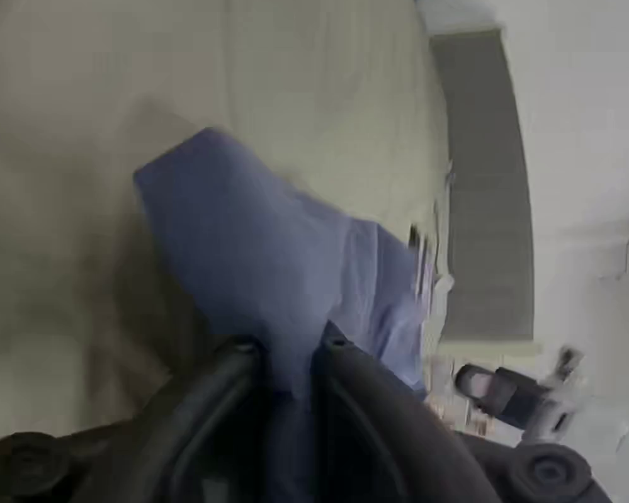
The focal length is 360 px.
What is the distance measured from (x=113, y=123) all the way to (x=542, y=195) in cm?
291.4

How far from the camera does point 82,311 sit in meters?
0.096

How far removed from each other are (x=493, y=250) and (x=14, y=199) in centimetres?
112.2

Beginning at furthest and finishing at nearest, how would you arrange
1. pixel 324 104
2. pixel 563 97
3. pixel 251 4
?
1. pixel 563 97
2. pixel 324 104
3. pixel 251 4

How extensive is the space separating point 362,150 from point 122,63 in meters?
0.281

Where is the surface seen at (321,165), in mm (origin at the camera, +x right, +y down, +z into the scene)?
(5, -63, 257)

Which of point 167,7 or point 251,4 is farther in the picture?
point 251,4

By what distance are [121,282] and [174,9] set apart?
107 millimetres

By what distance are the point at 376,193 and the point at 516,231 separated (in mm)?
798

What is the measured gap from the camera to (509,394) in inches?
12.51

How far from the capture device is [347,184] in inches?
12.36

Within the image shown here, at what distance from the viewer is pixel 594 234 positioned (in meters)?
2.879

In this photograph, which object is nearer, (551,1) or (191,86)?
(191,86)

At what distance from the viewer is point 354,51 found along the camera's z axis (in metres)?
0.320

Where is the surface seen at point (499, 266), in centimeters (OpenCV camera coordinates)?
(55.3, 6.6, 99.4)

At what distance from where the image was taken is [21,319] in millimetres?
77

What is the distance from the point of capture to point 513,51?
127.3cm

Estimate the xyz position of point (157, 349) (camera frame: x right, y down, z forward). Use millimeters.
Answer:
(-58, 39, 126)

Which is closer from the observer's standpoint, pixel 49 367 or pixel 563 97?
pixel 49 367

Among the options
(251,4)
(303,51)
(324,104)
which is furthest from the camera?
(324,104)

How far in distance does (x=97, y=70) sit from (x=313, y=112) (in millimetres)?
174

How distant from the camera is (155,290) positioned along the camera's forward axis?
12.4 cm

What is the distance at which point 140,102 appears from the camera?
10.8 cm
